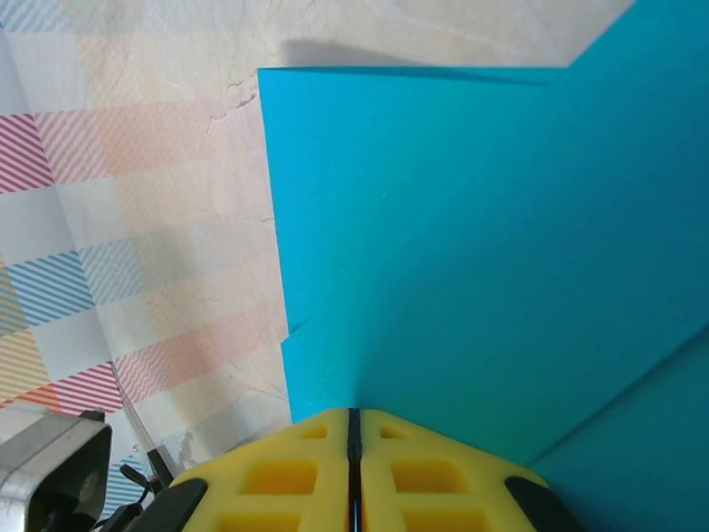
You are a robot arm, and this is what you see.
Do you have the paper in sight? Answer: yes
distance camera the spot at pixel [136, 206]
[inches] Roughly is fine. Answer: 8
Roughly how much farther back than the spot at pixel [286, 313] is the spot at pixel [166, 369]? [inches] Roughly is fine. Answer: 7
